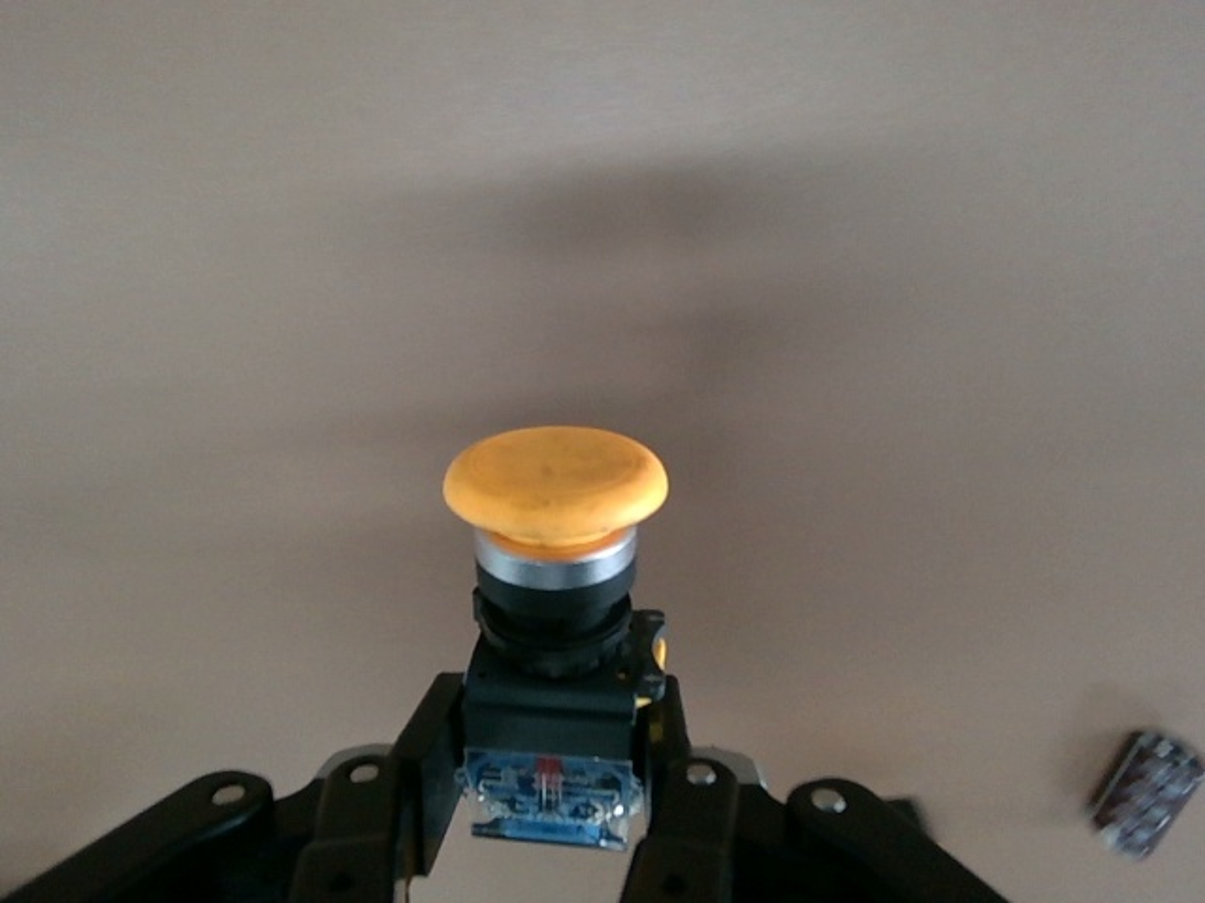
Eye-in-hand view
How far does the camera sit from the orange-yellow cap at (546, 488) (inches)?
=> 5.0 inches or so.
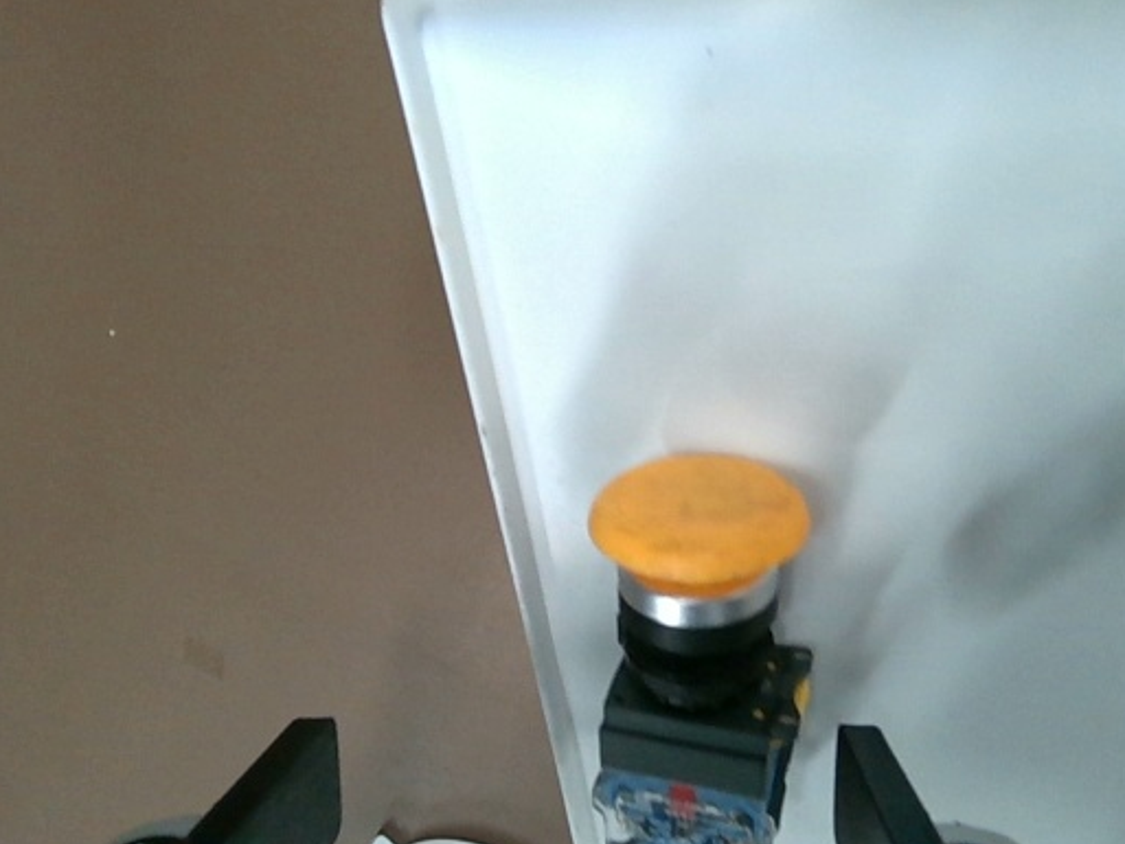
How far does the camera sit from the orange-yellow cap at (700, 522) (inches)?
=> 6.0 inches or so.
